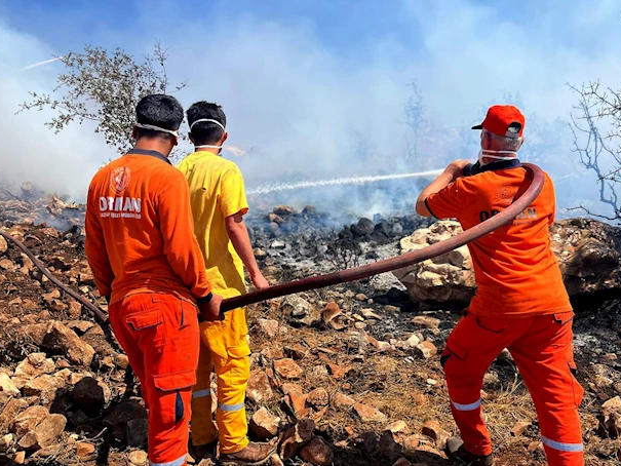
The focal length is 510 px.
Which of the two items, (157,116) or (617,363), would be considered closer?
(157,116)

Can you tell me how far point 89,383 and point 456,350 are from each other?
7.95 feet

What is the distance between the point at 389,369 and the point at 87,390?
2350mm

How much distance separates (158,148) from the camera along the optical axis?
8.09 ft

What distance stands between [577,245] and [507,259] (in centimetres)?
384

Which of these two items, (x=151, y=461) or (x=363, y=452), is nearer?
(x=151, y=461)

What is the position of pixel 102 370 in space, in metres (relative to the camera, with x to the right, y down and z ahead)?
(-1.62, 1.07, 4.14)

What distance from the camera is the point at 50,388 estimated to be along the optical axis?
11.9 feet

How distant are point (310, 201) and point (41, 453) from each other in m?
17.2

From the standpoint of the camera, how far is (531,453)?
9.93 ft

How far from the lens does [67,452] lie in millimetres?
3025

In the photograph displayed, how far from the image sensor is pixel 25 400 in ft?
11.4

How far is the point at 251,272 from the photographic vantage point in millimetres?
2924

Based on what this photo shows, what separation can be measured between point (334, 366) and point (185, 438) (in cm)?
217

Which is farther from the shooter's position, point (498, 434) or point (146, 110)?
point (498, 434)

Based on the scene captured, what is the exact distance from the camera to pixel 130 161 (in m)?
2.34

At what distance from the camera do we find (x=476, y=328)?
2.64 m

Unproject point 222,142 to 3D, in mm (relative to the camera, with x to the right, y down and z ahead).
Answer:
(-517, -536, 3083)

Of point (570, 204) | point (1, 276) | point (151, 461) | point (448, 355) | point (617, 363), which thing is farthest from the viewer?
point (570, 204)

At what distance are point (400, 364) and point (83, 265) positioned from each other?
491 cm

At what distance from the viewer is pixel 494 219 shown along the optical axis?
243 cm

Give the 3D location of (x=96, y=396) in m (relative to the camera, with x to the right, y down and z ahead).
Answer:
(-1.40, 1.08, 3.51)

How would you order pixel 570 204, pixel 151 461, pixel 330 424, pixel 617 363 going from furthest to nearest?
pixel 570 204, pixel 617 363, pixel 330 424, pixel 151 461
